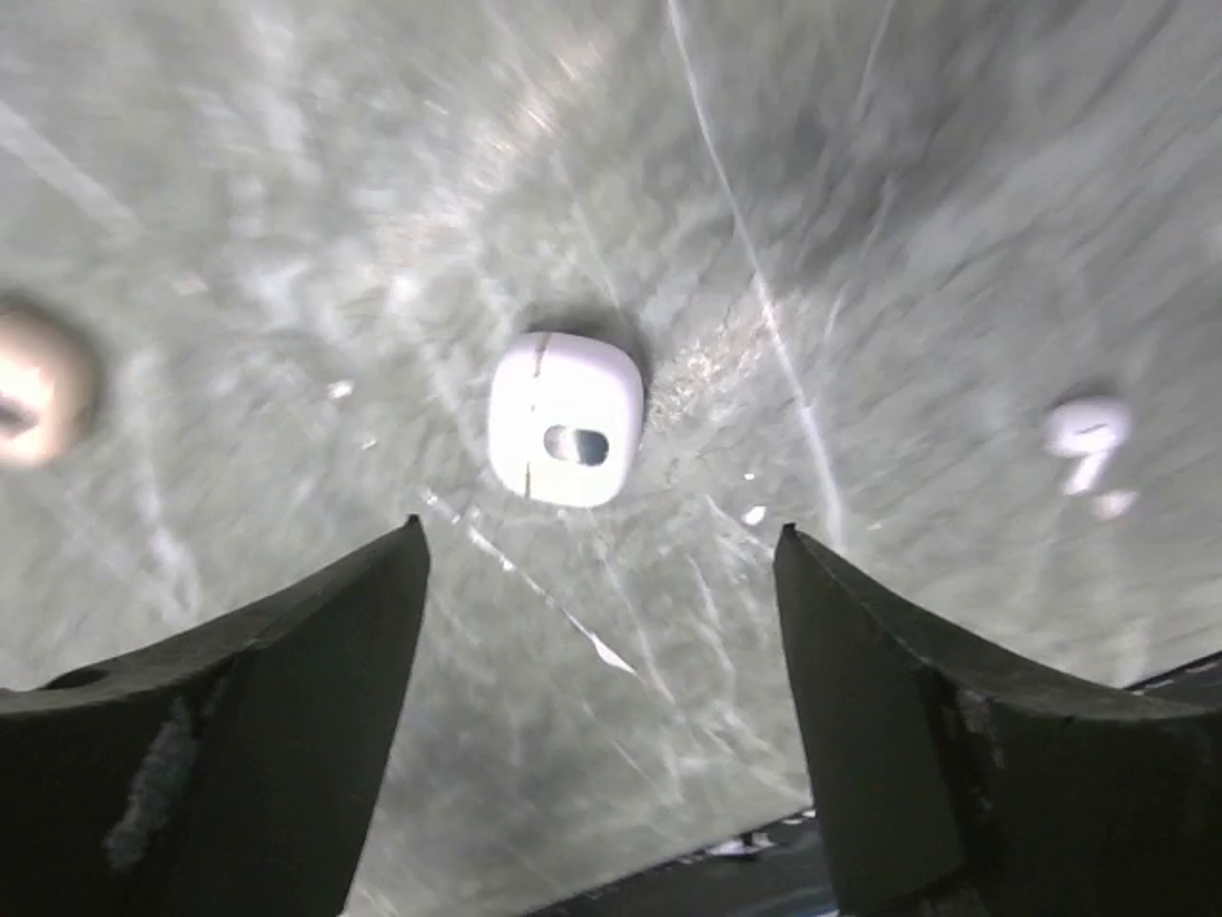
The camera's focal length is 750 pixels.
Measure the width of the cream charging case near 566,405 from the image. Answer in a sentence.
For the cream charging case near 566,405, the width is 1.7 in.
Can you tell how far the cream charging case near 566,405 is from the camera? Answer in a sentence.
The camera's distance to the cream charging case near 566,405 comes out to 8.3 in.
